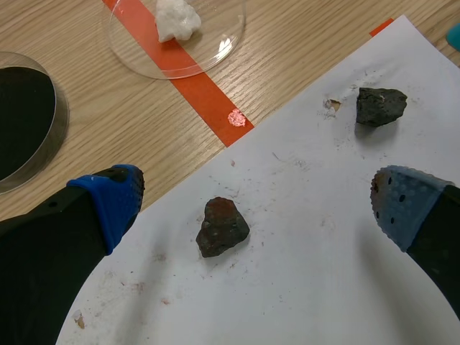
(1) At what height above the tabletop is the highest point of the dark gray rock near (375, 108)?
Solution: 1.8 cm
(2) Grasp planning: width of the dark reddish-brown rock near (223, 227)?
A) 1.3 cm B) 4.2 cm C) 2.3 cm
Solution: C
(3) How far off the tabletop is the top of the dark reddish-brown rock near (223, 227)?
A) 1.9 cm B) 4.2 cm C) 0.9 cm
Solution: A
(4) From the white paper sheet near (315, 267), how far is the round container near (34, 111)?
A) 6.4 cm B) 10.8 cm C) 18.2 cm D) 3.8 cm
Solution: C
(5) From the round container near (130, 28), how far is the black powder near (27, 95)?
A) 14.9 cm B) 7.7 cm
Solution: B
